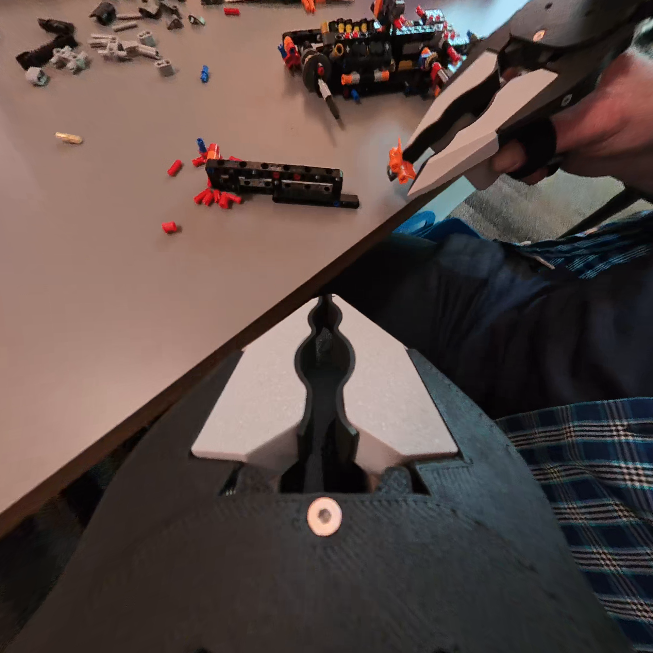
Does the surface at column 606, row 86 appear closer to the camera than the surface at column 583, row 554 in this picture? No
In this image, is the surface at column 36, row 297 over 15 inches away from the camera? No
What depth would a depth sensor at the camera report for the surface at column 180, row 347 in inches? Round it. Digits only. 7
